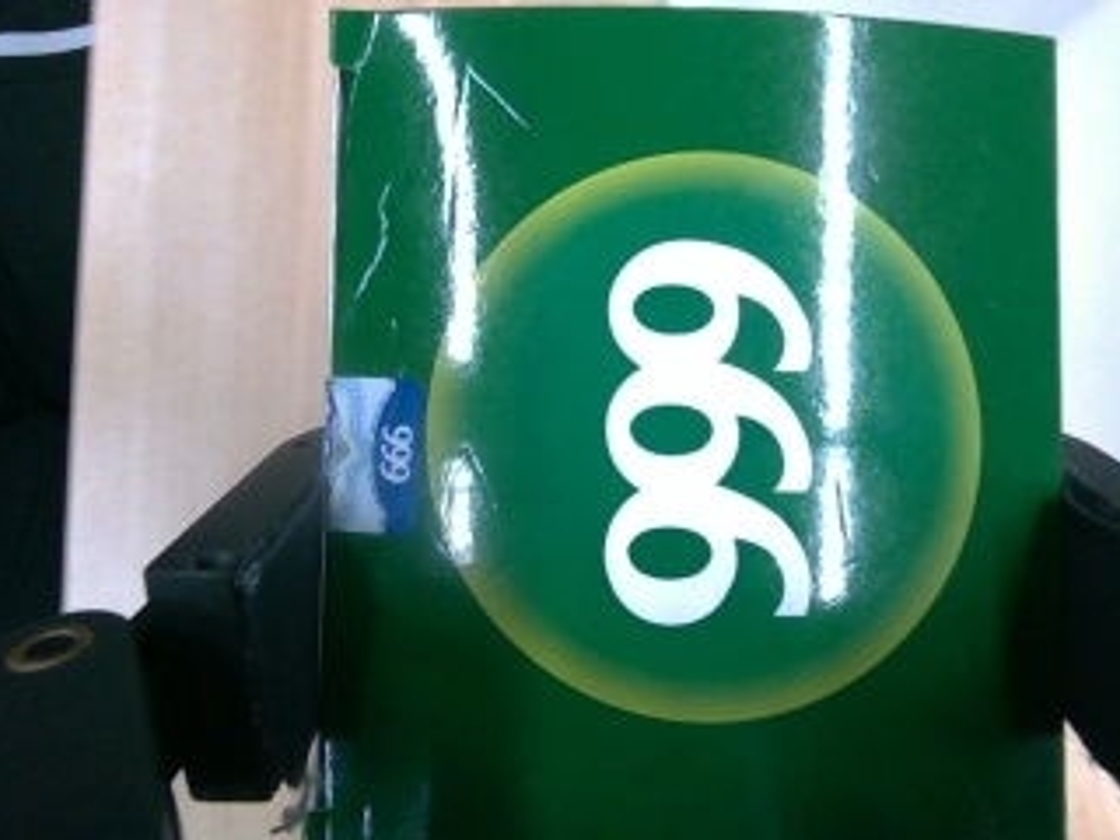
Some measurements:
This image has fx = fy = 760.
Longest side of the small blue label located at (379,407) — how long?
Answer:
16 mm.
